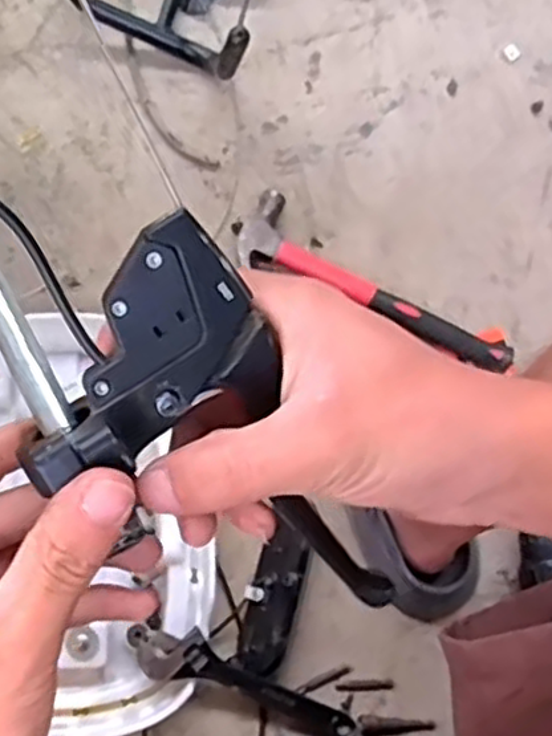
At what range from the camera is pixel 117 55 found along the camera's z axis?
2.856ft

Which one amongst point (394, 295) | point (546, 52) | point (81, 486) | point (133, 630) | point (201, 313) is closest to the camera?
point (81, 486)

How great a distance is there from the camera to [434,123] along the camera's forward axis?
89.2 centimetres

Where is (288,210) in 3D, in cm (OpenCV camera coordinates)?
(0.9, -15.2, 83.6)

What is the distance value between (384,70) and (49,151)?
1.160ft

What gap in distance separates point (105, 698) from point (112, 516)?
0.514 metres

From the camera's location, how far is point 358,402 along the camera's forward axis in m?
0.241

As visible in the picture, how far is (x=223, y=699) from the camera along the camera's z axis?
683mm

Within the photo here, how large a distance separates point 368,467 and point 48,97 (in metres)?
0.734

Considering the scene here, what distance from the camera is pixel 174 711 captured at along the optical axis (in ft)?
2.155

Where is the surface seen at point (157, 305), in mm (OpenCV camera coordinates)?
(-35, -18, 245)

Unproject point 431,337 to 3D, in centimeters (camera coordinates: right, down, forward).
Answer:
(14.1, -2.6, 79.6)

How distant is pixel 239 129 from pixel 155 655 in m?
0.523

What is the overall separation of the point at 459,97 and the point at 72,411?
75.7cm

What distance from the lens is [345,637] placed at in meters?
0.711

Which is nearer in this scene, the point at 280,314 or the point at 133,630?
the point at 280,314

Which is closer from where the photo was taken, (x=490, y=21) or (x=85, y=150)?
(x=85, y=150)

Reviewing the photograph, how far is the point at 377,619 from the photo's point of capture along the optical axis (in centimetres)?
72.5

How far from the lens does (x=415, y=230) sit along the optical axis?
2.791 feet

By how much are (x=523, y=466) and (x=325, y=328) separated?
0.071 metres

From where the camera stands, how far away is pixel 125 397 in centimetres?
24.3

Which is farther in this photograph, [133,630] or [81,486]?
[133,630]

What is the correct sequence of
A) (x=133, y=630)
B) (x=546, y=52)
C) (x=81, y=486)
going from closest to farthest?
(x=81, y=486) < (x=133, y=630) < (x=546, y=52)
